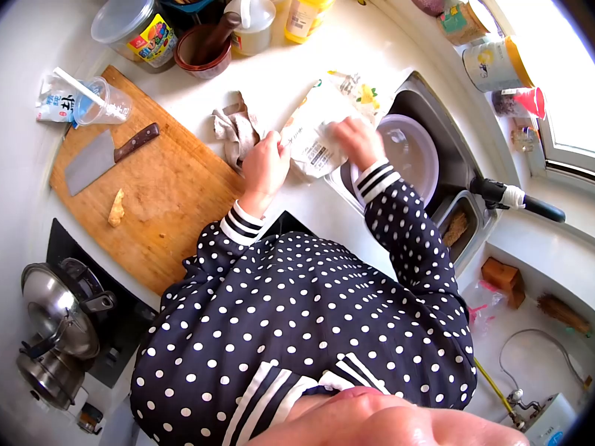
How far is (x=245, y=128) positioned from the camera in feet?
1.290

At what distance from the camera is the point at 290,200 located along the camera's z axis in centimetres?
48.1

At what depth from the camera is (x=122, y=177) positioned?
0.366 m

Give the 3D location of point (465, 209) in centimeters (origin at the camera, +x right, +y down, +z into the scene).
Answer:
(63.9, -5.3, 69.3)

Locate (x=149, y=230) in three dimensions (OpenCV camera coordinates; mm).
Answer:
(-310, 14, 408)

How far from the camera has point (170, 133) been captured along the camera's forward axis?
365 millimetres

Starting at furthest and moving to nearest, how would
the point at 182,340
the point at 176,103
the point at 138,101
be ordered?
the point at 176,103 > the point at 138,101 > the point at 182,340

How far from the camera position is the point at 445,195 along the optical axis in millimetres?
700

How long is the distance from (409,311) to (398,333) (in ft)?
0.178

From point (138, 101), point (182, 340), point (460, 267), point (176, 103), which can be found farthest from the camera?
point (460, 267)

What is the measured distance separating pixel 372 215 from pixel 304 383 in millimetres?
319

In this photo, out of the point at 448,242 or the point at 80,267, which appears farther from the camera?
the point at 448,242

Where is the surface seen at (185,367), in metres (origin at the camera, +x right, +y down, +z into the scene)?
(-0.099, 0.131, 0.157)

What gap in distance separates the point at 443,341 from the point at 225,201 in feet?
1.376

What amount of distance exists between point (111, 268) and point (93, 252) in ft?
0.249

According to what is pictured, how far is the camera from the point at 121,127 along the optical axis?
1.104ft

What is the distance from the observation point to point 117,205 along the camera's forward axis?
360 millimetres

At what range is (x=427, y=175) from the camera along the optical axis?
26.84 inches

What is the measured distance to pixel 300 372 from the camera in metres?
0.175

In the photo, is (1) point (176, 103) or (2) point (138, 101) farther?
(1) point (176, 103)

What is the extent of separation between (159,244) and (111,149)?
236 millimetres

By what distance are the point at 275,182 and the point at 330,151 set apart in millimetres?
147
